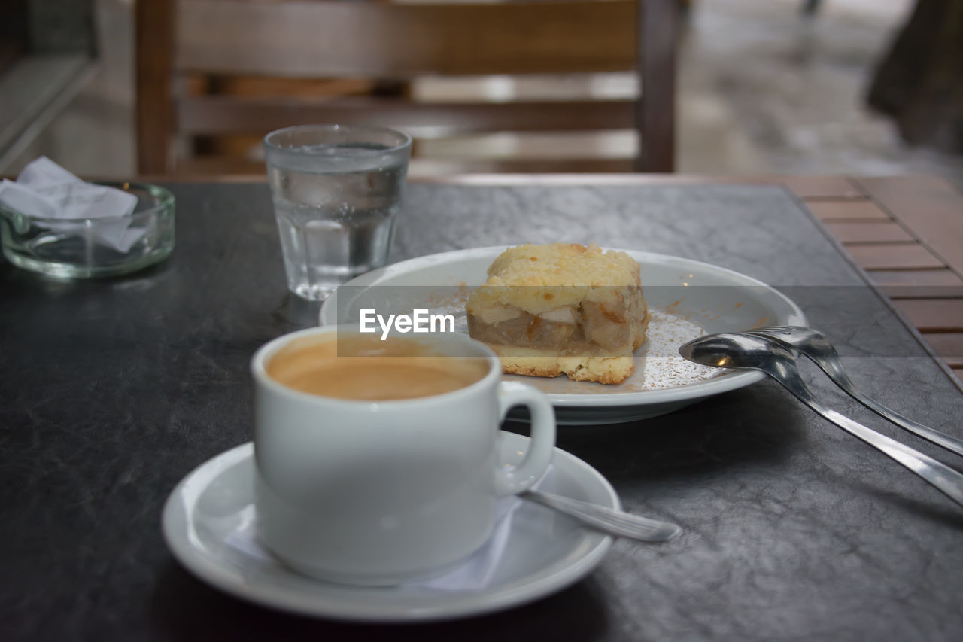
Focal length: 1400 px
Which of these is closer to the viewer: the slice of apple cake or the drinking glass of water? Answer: slice of apple cake
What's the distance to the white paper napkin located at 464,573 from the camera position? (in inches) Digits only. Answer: 17.5
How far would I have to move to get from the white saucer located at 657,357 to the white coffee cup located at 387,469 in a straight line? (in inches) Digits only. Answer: 8.6
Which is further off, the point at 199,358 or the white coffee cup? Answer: point at 199,358
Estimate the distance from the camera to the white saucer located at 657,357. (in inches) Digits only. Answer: 24.3
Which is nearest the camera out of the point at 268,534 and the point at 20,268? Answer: point at 268,534
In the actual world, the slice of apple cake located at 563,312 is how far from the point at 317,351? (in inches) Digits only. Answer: 6.4
